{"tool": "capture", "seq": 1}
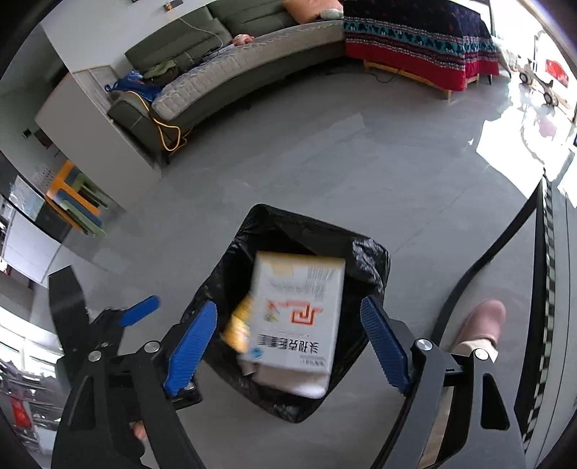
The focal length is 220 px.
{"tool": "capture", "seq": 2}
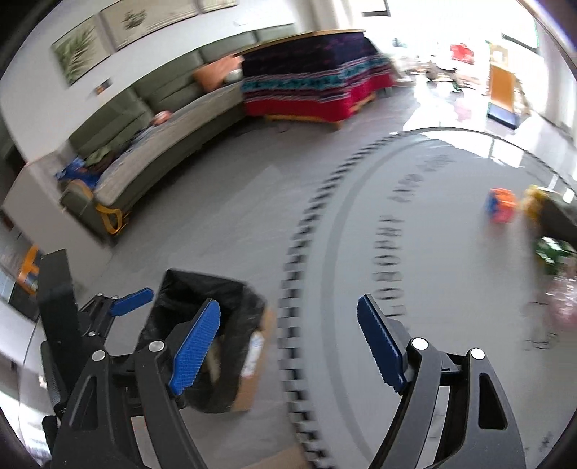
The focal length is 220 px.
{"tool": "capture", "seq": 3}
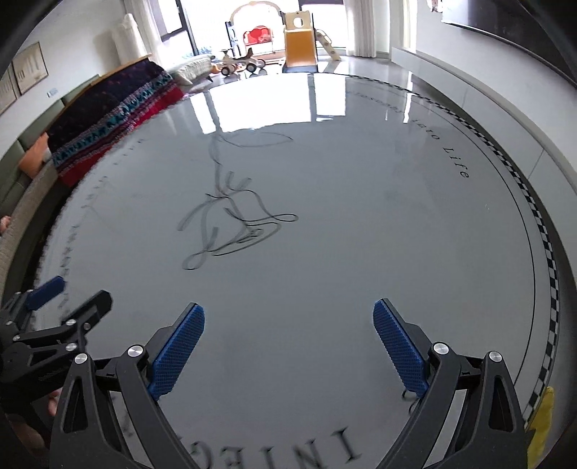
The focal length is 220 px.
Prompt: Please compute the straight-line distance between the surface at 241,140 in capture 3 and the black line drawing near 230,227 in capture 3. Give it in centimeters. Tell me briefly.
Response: roughly 13.4 cm

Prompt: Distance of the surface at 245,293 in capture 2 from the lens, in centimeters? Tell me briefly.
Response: It's 50.5 cm away.

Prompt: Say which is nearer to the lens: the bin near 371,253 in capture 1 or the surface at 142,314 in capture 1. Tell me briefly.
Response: I'd say the surface at 142,314 in capture 1.

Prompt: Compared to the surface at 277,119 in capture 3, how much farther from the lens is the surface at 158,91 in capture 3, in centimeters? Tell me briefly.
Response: 90.2 cm behind.

